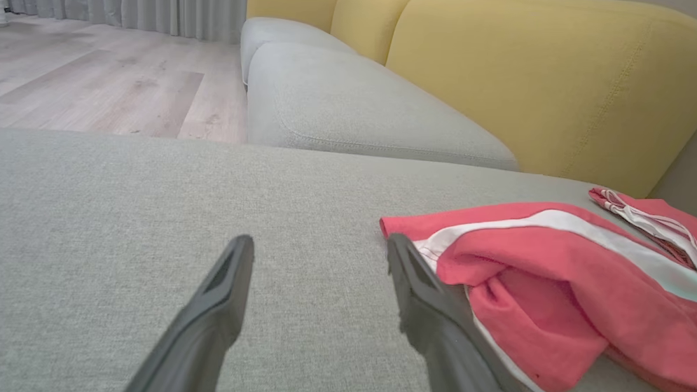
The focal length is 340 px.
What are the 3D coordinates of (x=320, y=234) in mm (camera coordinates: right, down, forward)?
(-23, 31, 275)

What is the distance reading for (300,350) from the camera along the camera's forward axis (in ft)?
0.609

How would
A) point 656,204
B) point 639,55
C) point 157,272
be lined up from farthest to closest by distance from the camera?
1. point 639,55
2. point 656,204
3. point 157,272

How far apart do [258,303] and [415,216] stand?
150 millimetres

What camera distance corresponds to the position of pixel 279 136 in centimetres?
64.9

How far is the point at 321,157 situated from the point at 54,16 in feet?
12.502

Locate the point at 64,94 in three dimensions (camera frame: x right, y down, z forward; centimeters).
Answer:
(-121.9, -44.1, 136.9)

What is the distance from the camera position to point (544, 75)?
0.810m

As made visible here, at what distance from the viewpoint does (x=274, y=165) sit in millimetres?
377

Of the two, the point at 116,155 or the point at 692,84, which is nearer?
the point at 116,155

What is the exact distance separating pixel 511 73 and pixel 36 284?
99.6 centimetres

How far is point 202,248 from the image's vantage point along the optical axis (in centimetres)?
23.3

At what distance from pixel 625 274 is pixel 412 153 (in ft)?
1.557

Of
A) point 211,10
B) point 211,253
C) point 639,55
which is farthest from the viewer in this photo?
point 211,10

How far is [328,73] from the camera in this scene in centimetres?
96.7

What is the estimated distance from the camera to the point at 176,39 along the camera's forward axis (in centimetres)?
296.7

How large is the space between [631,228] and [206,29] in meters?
3.601

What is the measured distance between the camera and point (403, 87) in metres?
1.026

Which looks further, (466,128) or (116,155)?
(466,128)

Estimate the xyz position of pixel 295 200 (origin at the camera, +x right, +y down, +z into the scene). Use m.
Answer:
(-0.048, 0.004, 0.312)

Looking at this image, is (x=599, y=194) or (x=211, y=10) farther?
(x=211, y=10)

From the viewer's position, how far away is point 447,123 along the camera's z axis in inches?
31.63

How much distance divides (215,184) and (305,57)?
0.936 metres
